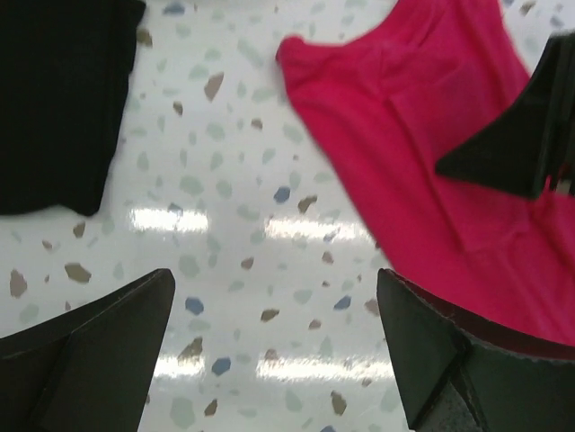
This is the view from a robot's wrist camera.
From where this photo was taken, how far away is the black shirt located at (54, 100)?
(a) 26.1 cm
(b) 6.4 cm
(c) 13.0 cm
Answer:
(a) 26.1 cm
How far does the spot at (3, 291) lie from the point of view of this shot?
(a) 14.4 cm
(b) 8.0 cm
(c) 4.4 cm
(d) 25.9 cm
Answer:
(d) 25.9 cm
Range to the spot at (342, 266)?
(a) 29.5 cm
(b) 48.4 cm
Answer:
(a) 29.5 cm
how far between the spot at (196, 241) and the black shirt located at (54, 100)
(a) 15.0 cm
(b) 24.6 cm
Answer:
(a) 15.0 cm
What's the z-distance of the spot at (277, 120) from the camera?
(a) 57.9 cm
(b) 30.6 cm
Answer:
(b) 30.6 cm
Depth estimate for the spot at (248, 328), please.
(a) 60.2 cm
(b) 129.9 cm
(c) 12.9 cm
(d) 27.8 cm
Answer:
(d) 27.8 cm
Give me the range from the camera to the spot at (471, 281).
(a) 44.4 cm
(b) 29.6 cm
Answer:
(b) 29.6 cm
